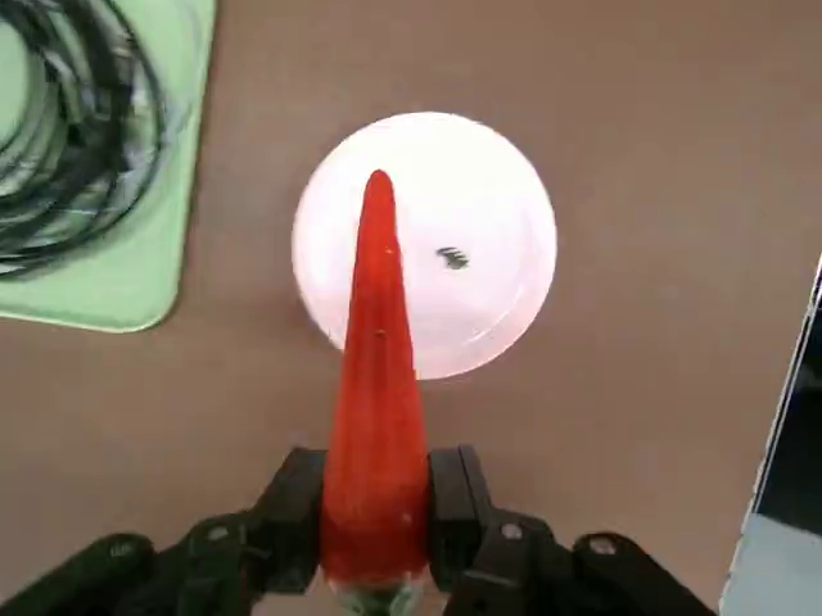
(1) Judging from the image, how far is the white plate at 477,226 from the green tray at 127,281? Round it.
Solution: 24 cm
